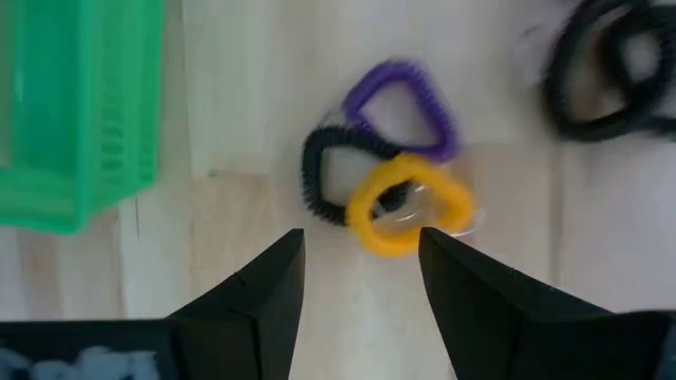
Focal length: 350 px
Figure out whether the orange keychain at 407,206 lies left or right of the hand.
Right, judging by the image.
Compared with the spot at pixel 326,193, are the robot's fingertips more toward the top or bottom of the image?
The robot's fingertips are nearer the bottom of the image than the spot at pixel 326,193.
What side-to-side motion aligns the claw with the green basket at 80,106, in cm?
Around 10.6 cm to the left.
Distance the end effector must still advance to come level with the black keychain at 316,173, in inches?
2.3 in or so.
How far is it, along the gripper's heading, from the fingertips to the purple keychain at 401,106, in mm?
The purple keychain at 401,106: 68 mm.
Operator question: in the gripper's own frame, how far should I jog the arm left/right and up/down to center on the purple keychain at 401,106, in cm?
Move the gripper 2.0 cm to the right and 3.5 cm up.
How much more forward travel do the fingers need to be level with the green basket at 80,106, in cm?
That'd be 3.3 cm.
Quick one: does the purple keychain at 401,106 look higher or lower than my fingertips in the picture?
In the picture, the purple keychain at 401,106 appears higher than the fingertips.
